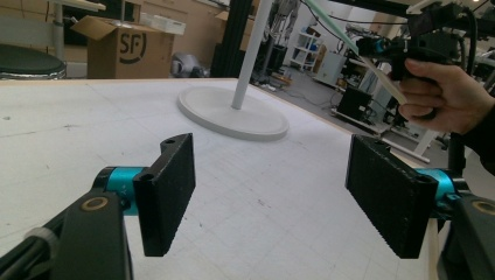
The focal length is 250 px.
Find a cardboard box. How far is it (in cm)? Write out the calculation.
Position in the image: (130, 51)
Edges: (88, 47), (172, 47)
Span in pixels = 172 − 88 = 84 px
Actual span ≈ 56.0 cm
Depth = focal length × actual span / span in pixels = 250 × 56.0 / 84 = 166.7 cm
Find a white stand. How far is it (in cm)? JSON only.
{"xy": [255, 124], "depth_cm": 42.6}
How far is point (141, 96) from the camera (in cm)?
42.3
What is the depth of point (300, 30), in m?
4.57
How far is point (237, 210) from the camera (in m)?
0.24
